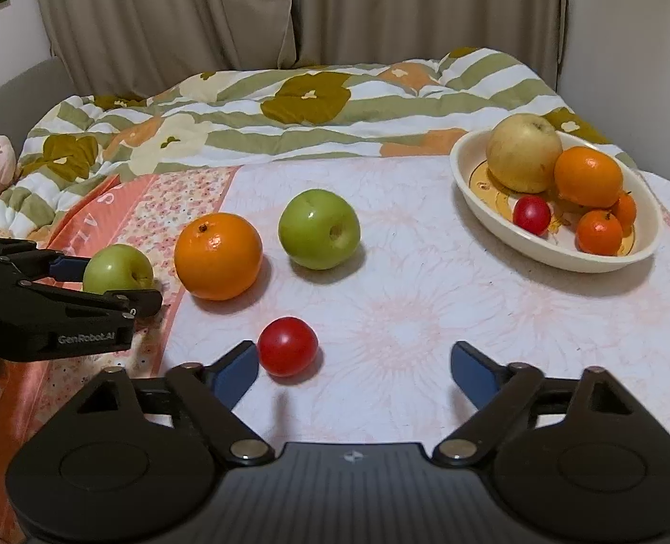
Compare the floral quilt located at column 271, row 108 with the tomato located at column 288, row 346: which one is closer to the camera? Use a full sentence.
In the depth comparison of the floral quilt located at column 271, row 108 and the tomato located at column 288, row 346, the closer one is the tomato.

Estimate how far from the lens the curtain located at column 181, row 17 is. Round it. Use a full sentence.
The estimated depth of the curtain located at column 181, row 17 from the camera is 98 cm.

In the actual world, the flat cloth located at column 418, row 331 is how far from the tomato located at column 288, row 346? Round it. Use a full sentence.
Taking depth into account, the flat cloth located at column 418, row 331 and the tomato located at column 288, row 346 are 8 cm apart.

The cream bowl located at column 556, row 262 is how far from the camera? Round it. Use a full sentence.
The cream bowl located at column 556, row 262 lies at roughly 20 cm from the camera.

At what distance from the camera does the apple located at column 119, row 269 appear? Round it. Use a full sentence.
The depth of the apple located at column 119, row 269 is 21 cm.

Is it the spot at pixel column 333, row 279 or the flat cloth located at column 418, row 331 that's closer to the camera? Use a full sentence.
In the depth comparison of the spot at pixel column 333, row 279 and the flat cloth located at column 418, row 331, the closer one is the flat cloth located at column 418, row 331.

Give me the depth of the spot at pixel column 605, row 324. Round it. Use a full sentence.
The distance from the camera to the spot at pixel column 605, row 324 is 19 cm.

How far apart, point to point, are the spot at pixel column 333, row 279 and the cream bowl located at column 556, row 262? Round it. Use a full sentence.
The estimated distance from the cream bowl located at column 556, row 262 to the spot at pixel column 333, row 279 is 15 cm.

